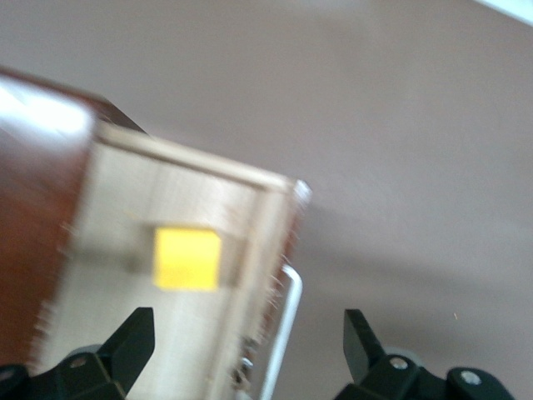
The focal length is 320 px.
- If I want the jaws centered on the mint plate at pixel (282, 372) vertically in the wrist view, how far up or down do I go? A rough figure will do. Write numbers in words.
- not in the image
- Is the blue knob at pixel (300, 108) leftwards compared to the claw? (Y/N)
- no blue knob in view
